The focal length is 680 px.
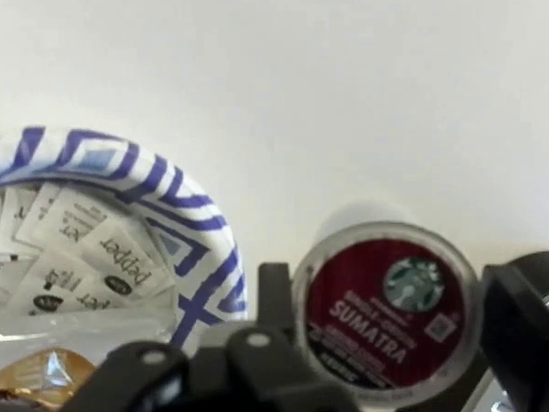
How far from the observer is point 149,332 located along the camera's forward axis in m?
0.276

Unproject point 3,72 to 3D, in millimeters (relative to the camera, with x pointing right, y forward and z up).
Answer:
(-98, 244, 48)

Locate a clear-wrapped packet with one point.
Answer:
(34, 360)

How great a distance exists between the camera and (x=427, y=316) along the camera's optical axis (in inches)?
6.15

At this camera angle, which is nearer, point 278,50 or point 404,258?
point 404,258

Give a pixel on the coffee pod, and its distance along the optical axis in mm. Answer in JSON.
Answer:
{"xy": [382, 323], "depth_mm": 155}

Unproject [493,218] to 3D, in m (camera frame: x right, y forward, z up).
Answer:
(0.113, 0.354, -0.007)

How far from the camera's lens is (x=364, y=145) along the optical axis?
0.310 metres

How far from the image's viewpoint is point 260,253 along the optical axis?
0.305 meters

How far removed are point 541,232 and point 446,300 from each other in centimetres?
23.8

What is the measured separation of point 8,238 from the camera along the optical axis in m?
0.250

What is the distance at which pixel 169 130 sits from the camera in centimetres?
27.3

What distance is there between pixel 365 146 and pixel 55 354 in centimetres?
16.0

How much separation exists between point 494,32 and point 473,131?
1.82 inches

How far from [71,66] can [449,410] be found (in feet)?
0.792

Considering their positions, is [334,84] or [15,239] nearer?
[15,239]

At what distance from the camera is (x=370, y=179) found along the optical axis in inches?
12.46

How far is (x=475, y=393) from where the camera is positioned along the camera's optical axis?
0.334m
